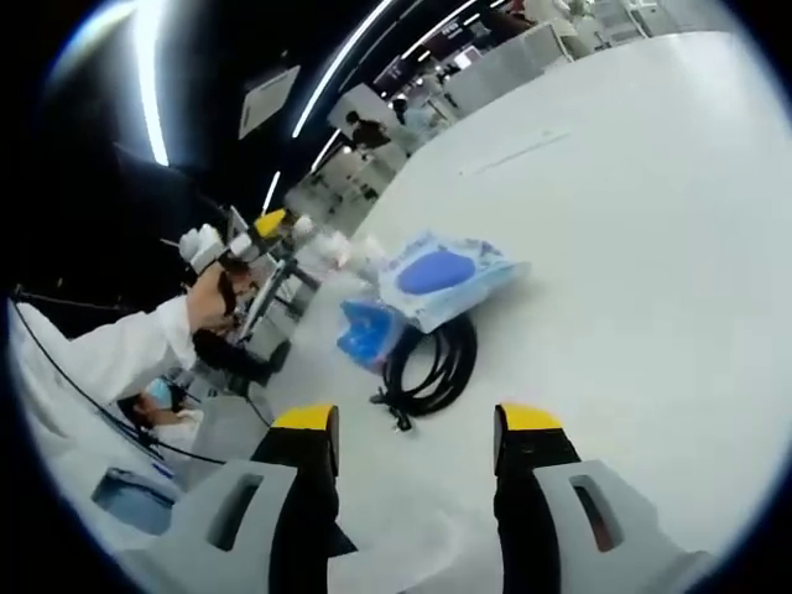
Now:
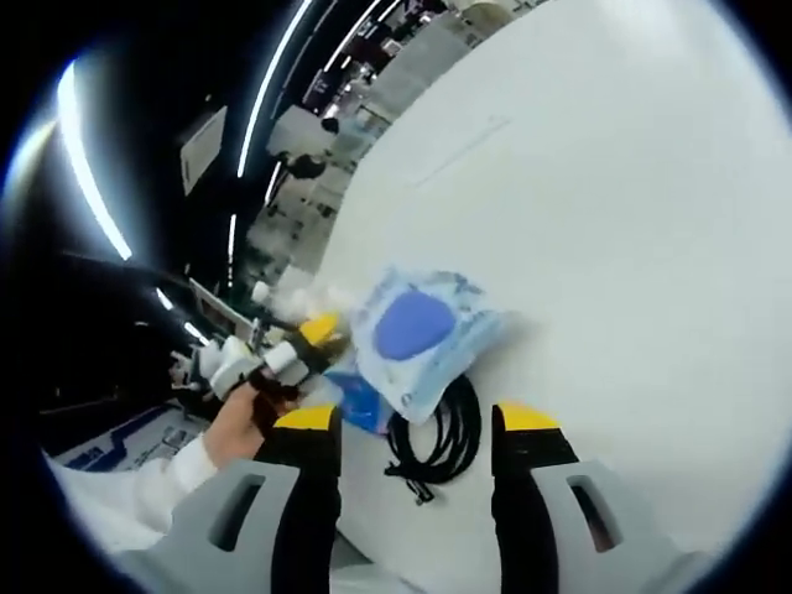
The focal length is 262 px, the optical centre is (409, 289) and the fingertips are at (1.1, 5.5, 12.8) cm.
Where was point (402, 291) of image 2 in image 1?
[432, 250]
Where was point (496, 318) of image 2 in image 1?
[513, 264]
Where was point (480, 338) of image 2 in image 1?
[495, 276]
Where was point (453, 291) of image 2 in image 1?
[478, 254]
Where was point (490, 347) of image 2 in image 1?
[503, 286]
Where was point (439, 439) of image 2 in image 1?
[432, 371]
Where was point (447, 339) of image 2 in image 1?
[464, 282]
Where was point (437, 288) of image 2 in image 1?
[464, 251]
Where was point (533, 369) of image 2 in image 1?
[533, 318]
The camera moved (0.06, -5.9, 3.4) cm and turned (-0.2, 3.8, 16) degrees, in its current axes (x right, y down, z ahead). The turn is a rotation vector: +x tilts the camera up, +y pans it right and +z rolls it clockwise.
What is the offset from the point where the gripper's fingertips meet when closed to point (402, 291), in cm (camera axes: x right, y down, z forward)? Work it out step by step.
Same point in image 1: (432, 250)
Lens distortion: small
Without the rotation = (432, 250) rotated by (0.2, -3.8, -16) degrees = (403, 247)
Disparity in y = 247 - 291 = -44 px
Pixels from centre = 247 - 289 = -42 px
Depth = (focal length * move down - pixels from centre * move ahead) / disparity = (262 * (-5.9) - (-42) * 3.4) / (-44) = (-1545.8 - (-142.8)) / (-44) = -1403 / (-44) = 31.9 cm
Right of the camera = (x - centre x) * depth / focal length = (402 - 409) * 31.9 / 262 = -0.9 cm
Down from the camera = (y - centre y) * depth / focal length = (291 - 289) * 31.9 / 262 = 0.2 cm
Offset = (right, down, depth) - fingertips = (-0.9, 0.2, 31.9) - (1.1, 5.5, 12.8) = (-2.0, -5.3, 19.1) cm
Between the fingers? no
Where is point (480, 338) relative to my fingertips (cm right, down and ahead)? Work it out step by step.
Same point in image 1: (495, 276)
Lens distortion: small
Without the rotation = (495, 276) rotated by (0.2, -3.8, -16) degrees = (470, 255)
Disparity in y = 255 - 338 = -83 px
Pixels from centre = 255 - 289 = -34 px
Depth = (focal length * move down - pixels from centre * move ahead) / disparity = (262 * (-5.9) - (-34) * 3.4) / (-83) = (-1545.8 - (-115.6)) / (-83) = -1430.2 / (-83) = 17.2 cm
Right of the camera ~ 4.8 cm
Down from the camera ~ 3.3 cm
Offset = (right, down, depth) - fingertips = (4.8, 3.3, 17.2) - (1.1, 5.5, 12.8) = (3.7, -2.2, 4.4) cm
Between the fingers? no
